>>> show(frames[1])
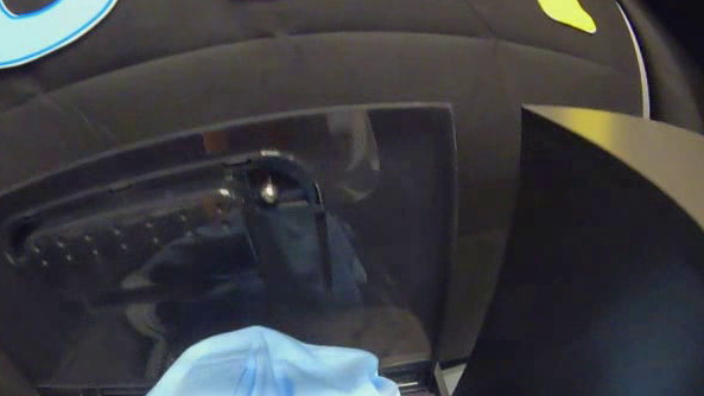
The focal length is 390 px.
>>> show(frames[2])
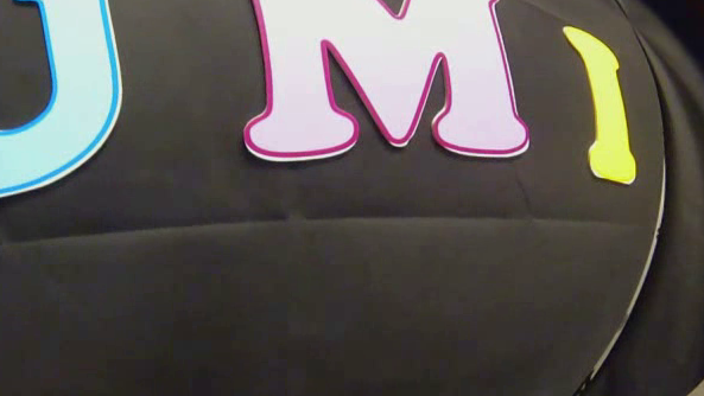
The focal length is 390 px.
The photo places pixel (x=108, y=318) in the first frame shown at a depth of 20.1 cm.
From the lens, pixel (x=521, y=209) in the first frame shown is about 23.4 cm away.
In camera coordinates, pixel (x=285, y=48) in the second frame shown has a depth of 37.9 cm.
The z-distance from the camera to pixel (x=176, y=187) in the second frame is 36.1 cm.
